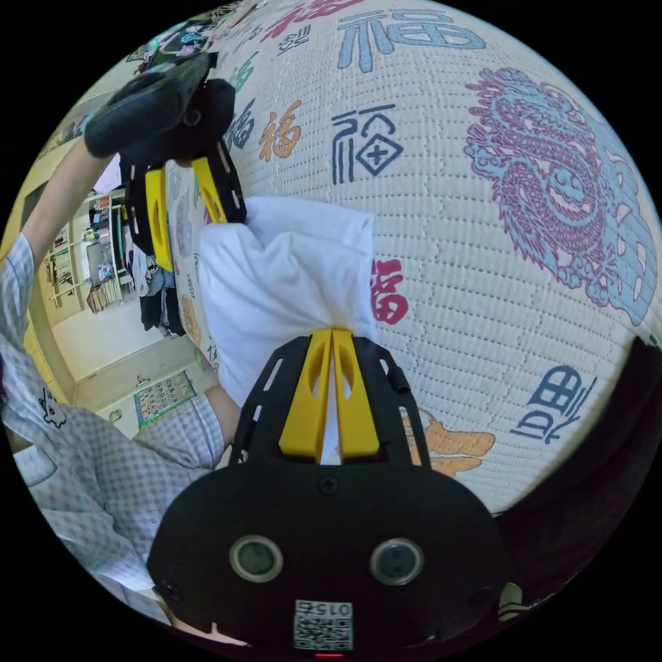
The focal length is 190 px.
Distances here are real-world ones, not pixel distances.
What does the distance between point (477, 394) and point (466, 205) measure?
0.119 metres

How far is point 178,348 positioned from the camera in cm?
210.5

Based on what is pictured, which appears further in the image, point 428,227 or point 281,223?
point 281,223

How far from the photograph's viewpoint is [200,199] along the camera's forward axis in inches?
9.87

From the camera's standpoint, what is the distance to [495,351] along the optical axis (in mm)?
94

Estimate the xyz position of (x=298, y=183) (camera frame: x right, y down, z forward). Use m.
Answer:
(-0.029, -0.128, 0.132)

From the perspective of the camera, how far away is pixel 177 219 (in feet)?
1.214

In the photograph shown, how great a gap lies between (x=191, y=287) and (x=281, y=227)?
1.381ft

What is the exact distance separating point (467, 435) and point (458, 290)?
11.3cm

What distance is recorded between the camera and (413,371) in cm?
13.5

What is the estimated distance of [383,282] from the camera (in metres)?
0.125

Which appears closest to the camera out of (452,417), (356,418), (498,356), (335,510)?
(335,510)

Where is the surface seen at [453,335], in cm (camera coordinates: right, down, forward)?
(7.6, 0.0, 10.8)

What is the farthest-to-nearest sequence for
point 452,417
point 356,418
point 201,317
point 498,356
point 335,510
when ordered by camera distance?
1. point 201,317
2. point 452,417
3. point 498,356
4. point 356,418
5. point 335,510

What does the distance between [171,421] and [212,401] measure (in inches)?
4.84

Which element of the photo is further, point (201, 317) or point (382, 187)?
point (201, 317)

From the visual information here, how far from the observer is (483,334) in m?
0.096

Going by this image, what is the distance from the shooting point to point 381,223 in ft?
0.360

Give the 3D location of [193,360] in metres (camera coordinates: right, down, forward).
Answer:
(-1.654, 0.296, 1.953)

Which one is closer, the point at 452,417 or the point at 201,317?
the point at 452,417

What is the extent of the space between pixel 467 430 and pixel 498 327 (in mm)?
85

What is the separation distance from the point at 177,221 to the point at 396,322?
60.7 centimetres

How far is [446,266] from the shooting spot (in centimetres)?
9.7
